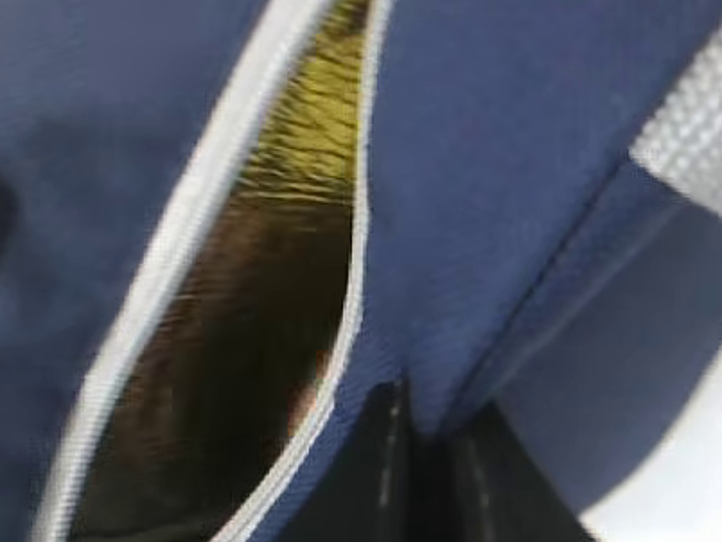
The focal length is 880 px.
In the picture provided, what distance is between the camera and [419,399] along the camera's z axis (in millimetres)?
108

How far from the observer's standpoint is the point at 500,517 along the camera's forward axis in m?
0.083

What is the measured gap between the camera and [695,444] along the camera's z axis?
32.2cm

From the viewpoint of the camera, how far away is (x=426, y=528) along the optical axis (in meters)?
0.110

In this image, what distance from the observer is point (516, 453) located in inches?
3.78

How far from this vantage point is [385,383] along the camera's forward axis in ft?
0.368

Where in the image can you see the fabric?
(577, 79)
